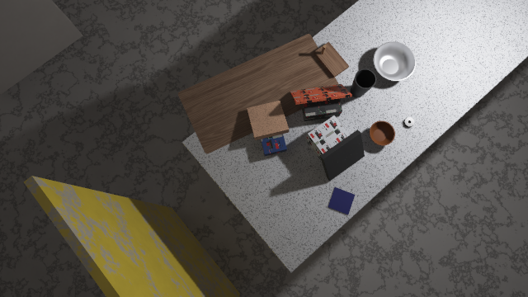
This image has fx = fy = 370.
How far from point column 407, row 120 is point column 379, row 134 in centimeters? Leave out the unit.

10.2

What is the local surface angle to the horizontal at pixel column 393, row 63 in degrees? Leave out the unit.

1

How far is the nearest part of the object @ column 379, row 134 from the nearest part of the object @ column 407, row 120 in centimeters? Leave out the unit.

5.4

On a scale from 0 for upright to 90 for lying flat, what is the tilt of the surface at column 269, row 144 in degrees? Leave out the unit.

90

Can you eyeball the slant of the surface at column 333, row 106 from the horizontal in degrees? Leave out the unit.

0

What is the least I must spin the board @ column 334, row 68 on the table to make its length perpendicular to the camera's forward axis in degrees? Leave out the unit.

54

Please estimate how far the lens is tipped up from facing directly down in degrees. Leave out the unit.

12

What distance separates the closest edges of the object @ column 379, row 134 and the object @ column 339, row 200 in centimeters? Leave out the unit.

17.3

